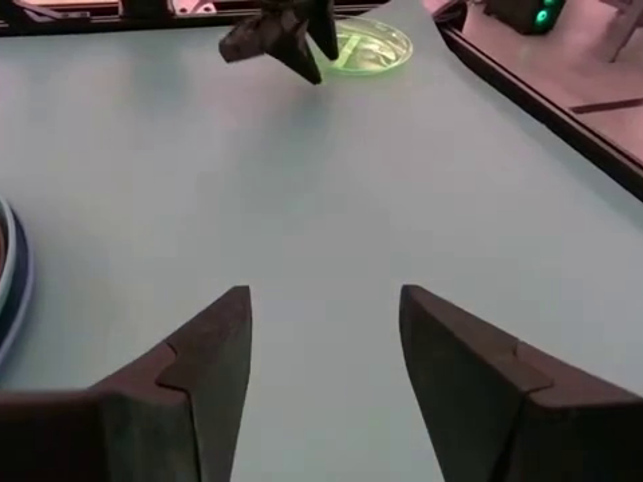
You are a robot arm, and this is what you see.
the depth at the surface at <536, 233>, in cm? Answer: The depth of the surface at <536, 233> is 33.9 centimetres.
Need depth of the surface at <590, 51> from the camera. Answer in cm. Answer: In camera coordinates, the surface at <590, 51> has a depth of 336.7 centimetres.
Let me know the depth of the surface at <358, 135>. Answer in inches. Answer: Looking through the camera, the surface at <358, 135> is about 15.9 inches away.
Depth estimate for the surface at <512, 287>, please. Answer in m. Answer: The camera sees the surface at <512, 287> at a depth of 0.298 metres.
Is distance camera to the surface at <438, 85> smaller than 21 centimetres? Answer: no
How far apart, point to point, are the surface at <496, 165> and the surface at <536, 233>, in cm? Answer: The distance separating the surface at <496, 165> and the surface at <536, 233> is roughly 8.4 centimetres.
